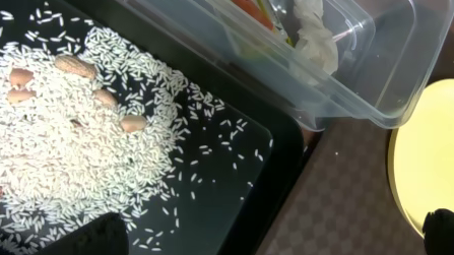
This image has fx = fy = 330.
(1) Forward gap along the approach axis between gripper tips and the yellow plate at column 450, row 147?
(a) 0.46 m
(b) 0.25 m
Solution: (b) 0.25 m
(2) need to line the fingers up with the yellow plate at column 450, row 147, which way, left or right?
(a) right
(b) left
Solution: (a) right
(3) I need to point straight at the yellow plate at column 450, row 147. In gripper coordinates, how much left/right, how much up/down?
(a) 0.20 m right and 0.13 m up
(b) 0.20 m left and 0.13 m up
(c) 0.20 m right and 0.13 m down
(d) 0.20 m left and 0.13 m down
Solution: (c) 0.20 m right and 0.13 m down
